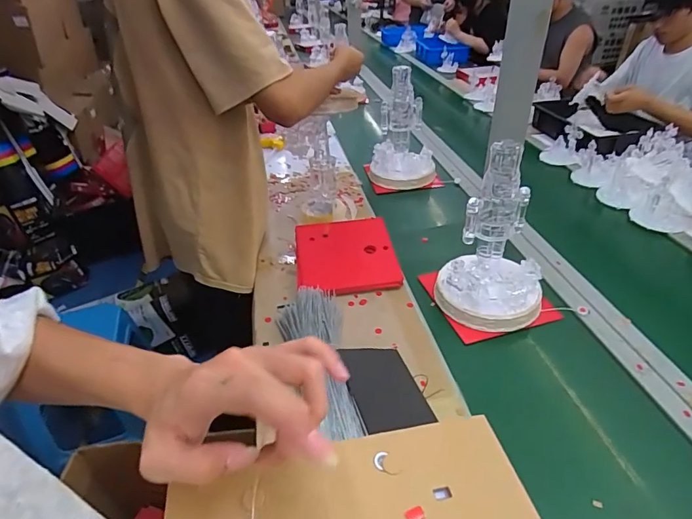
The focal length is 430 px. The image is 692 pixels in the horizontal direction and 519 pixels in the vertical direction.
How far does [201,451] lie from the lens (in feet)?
0.761

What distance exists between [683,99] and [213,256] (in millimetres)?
1640

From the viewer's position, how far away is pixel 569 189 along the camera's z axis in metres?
1.314

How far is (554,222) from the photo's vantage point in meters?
1.302

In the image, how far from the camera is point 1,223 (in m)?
2.137

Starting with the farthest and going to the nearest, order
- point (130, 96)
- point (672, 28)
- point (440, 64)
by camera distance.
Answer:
1. point (440, 64)
2. point (672, 28)
3. point (130, 96)

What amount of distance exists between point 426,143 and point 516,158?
796 mm

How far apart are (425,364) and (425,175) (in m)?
0.700

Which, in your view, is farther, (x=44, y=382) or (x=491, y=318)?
(x=491, y=318)

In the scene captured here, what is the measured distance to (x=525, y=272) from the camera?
84.2 centimetres

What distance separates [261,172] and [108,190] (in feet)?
6.044

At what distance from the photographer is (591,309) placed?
2.827ft

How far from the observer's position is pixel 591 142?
4.059ft

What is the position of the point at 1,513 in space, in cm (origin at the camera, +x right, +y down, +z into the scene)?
(-16.2, 12.0, 20.3)

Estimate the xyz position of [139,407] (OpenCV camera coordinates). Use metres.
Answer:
(-0.138, 0.099, 0.289)

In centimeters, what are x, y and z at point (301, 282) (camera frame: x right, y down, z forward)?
(-9.6, 5.0, 93.6)

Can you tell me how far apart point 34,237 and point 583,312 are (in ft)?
8.131

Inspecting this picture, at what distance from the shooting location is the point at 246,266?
928mm

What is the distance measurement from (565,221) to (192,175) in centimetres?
104.9

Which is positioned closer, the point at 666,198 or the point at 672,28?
the point at 666,198

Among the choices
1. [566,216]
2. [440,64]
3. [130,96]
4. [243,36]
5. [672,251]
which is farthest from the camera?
[440,64]

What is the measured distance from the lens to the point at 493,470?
28.0 cm

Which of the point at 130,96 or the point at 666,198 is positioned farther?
the point at 666,198
